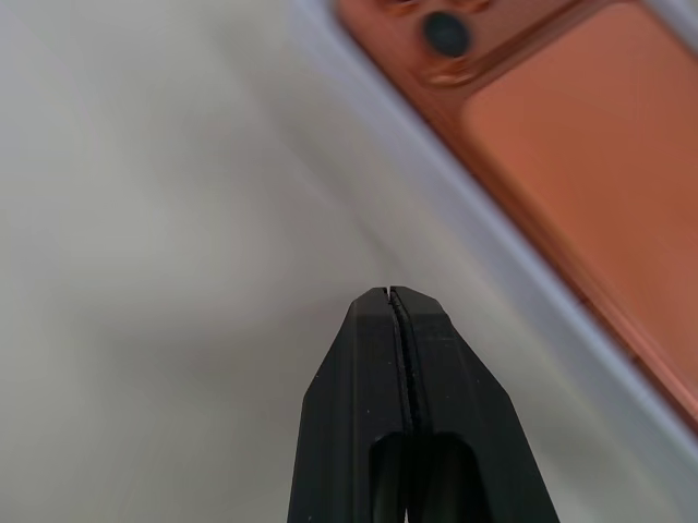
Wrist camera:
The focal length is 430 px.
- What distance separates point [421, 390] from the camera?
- 6.2 cm
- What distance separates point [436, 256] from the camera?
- 11.2 cm
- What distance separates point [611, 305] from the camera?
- 9.5 cm
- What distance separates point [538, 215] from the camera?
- 9.8 cm
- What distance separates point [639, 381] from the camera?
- 9.7 cm
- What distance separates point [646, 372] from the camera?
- 9.6 cm
